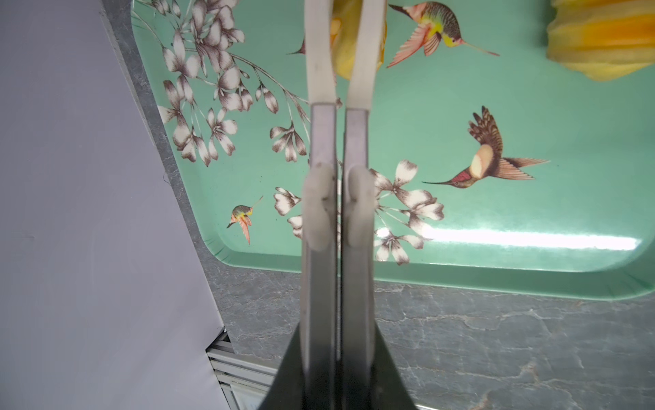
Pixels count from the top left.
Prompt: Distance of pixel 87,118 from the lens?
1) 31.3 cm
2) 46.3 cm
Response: 1

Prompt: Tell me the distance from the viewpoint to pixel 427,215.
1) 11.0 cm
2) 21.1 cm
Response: 2

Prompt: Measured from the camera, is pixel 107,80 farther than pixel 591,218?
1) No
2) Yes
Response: 2

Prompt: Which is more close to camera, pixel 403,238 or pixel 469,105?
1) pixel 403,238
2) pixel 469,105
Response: 2

